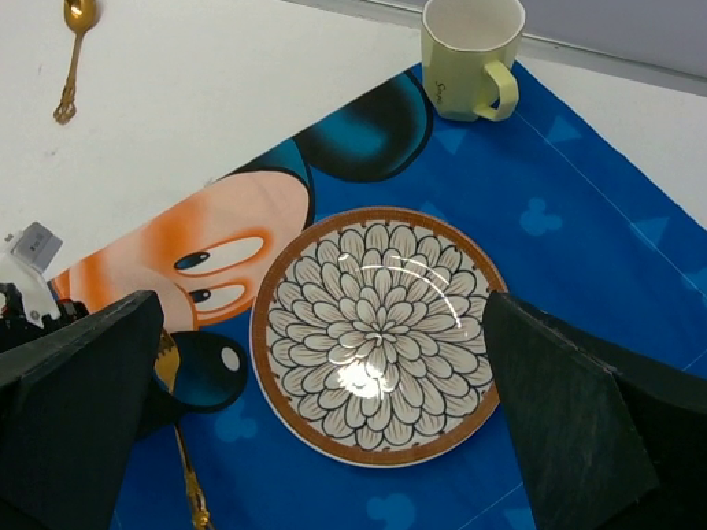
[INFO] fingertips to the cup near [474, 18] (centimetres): 40.0
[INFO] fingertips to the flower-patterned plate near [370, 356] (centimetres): 30.0
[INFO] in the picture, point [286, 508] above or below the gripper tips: below
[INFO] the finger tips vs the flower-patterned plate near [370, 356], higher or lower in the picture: higher
